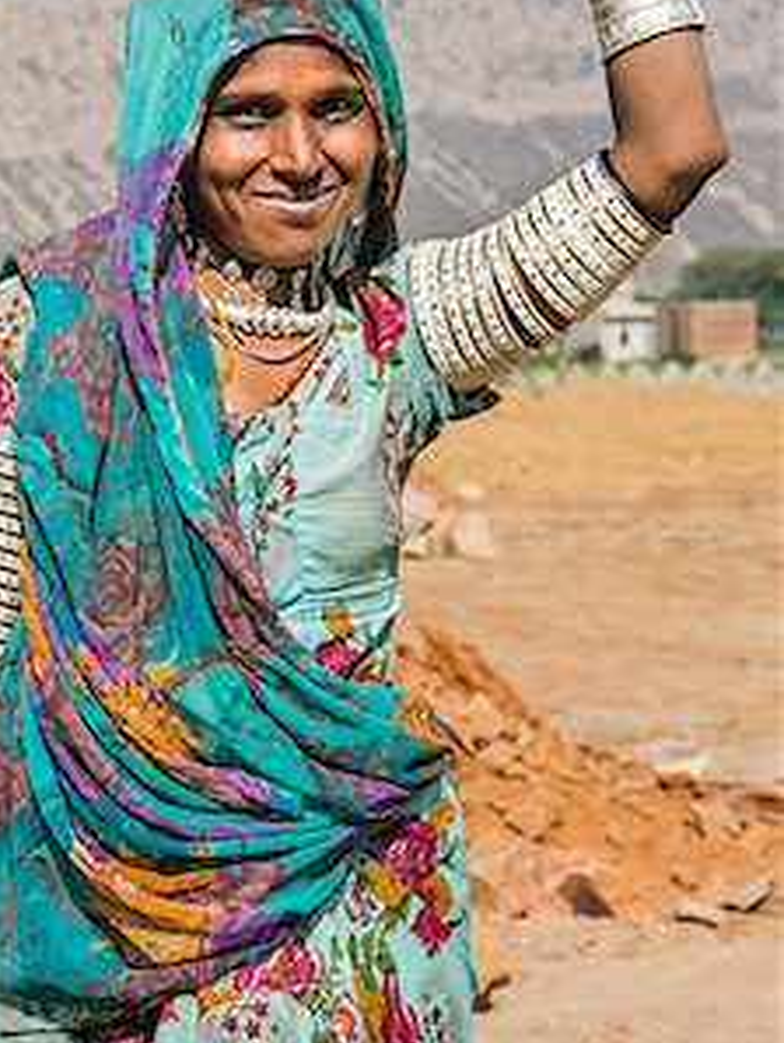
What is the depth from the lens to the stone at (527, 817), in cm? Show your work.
Edge pixels: (512, 802), (550, 833)
Physical size across the view: about 18.5 cm
Size in pixels = sqrt((550 - 512)^2 + (833 - 802)^2) = 49 px
Focal length: about 2610 px
Distance = focal length * physical size / size in pixels = 2610 * 18.5 / 49 = 985.4 cm
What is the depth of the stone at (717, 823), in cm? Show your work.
Edge pixels: (692, 806), (740, 837)
Physical size across the view: about 21.6 cm
Size in pixels = sqrt((740 - 692)^2 + (837 - 806)^2) = 57 px
Distance = focal length * physical size / size in pixels = 2610 * 21.6 / 57 = 989.1 cm
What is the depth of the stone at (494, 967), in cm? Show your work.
Edge pixels: (481, 910), (487, 1010)
Physical size across the view: about 29.2 cm
Size in pixels = sqrt((487 - 481)^2 + (1010 - 910)^2) = 100 px
Distance = focal length * physical size / size in pixels = 2610 * 29.2 / 100 = 762.1 cm
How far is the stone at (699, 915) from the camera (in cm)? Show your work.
Edge pixels: (673, 908), (726, 919)
Physical size across the view: about 18.5 cm
Size in pixels = sqrt((726 - 673)^2 + (919 - 908)^2) = 54 px
Distance = focal length * physical size / size in pixels = 2610 * 18.5 / 54 = 894.2 cm
